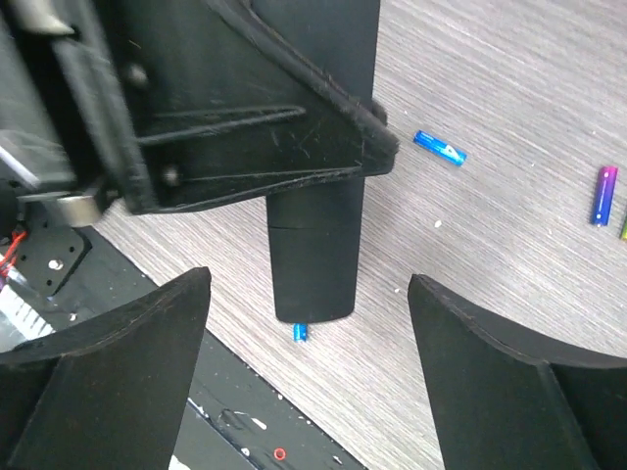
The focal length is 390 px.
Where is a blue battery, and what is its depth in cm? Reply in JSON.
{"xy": [423, 139], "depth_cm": 30.1}
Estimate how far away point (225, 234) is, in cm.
34.1
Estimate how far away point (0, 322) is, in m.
0.381
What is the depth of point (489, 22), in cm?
30.6
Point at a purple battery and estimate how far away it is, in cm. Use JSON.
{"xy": [608, 173], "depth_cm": 27.3}
